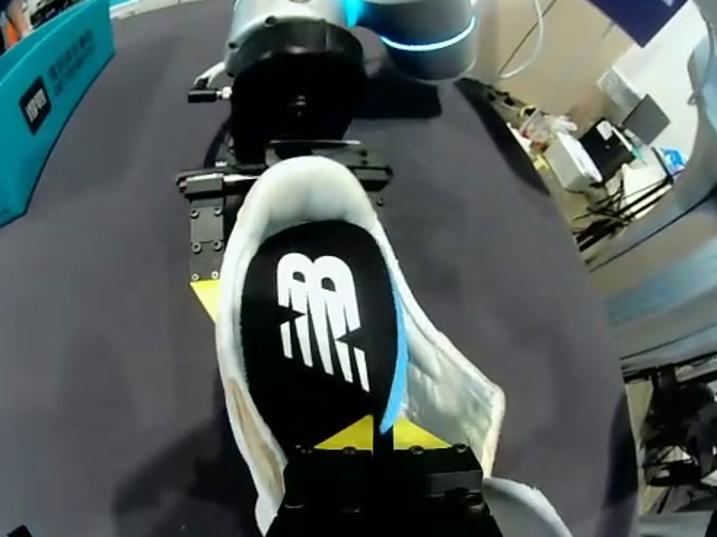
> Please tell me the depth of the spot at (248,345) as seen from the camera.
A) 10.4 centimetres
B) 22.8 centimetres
A
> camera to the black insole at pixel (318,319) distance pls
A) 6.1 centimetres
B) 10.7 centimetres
B
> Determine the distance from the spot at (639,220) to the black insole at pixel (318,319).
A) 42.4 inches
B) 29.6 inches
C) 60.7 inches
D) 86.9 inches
B
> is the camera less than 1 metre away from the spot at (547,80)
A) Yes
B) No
B
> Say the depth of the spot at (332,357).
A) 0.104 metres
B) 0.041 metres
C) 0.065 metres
A
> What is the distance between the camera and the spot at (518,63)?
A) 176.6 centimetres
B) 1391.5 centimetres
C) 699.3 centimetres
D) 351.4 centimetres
A
